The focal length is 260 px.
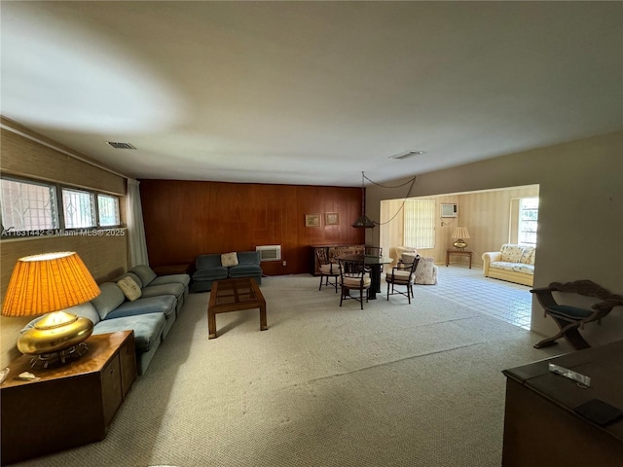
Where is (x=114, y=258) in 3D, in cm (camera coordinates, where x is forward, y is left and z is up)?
(428, 330, -42)

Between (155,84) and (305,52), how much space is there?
1.05 m

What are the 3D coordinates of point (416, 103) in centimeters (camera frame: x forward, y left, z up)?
(198, -81, 101)

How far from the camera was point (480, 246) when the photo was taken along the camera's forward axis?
7.96 m

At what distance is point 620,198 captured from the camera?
2.61 metres

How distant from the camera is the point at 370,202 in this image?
7184mm

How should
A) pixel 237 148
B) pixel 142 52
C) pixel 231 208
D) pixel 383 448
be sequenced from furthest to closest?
pixel 231 208 → pixel 237 148 → pixel 383 448 → pixel 142 52

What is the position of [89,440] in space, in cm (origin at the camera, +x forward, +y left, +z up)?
(176, 154, -143)

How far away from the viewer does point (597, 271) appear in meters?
2.80

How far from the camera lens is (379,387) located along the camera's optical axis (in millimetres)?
2334

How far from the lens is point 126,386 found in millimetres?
2197

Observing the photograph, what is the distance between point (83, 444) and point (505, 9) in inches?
136

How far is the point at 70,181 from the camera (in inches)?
124

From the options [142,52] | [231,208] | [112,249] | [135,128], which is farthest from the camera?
[231,208]

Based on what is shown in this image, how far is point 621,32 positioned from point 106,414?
3.75 metres

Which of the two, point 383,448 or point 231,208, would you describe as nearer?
point 383,448

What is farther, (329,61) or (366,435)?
(366,435)

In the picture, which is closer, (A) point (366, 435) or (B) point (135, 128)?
(A) point (366, 435)

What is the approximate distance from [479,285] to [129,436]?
663 cm

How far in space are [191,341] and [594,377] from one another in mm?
3575

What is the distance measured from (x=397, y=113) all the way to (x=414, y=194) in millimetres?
3558

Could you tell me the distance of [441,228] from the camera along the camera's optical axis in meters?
8.51

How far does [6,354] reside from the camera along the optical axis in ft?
6.86
